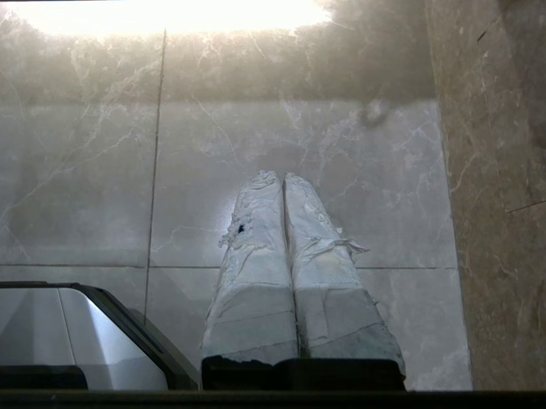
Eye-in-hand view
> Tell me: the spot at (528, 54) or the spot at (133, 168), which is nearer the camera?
spot at (528, 54)
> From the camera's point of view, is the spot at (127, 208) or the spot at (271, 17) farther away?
spot at (271, 17)
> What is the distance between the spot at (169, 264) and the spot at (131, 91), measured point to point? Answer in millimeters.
355
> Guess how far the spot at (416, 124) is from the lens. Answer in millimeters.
729
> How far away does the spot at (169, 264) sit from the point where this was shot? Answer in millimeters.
646
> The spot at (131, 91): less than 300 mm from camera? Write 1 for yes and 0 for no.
0
